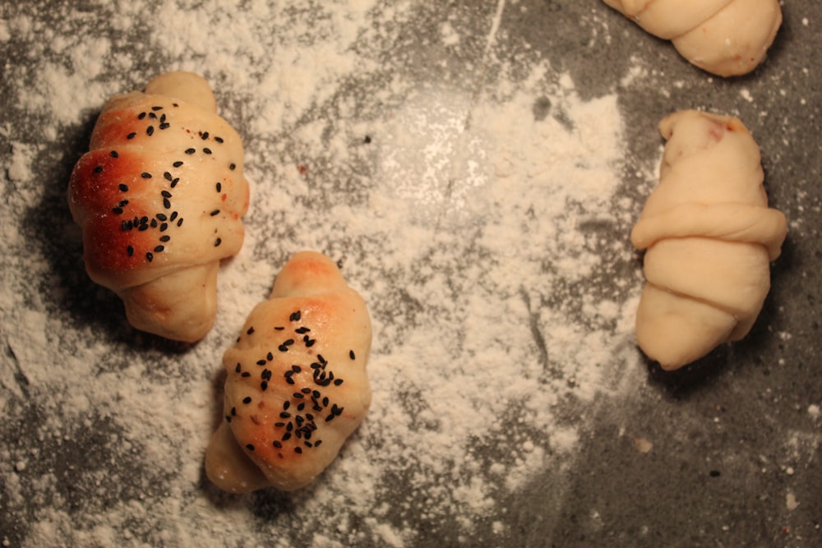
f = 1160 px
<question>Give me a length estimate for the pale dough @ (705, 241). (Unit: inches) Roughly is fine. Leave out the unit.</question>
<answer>3</answer>
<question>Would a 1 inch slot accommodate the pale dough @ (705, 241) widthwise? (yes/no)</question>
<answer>no</answer>
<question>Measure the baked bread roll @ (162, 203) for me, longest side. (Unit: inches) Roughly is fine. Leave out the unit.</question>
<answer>3</answer>
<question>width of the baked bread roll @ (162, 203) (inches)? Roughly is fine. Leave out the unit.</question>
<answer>2</answer>
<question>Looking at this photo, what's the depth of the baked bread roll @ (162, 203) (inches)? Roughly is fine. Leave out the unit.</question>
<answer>14</answer>
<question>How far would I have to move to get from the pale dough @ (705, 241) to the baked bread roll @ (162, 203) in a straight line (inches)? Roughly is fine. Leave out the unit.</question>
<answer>7</answer>
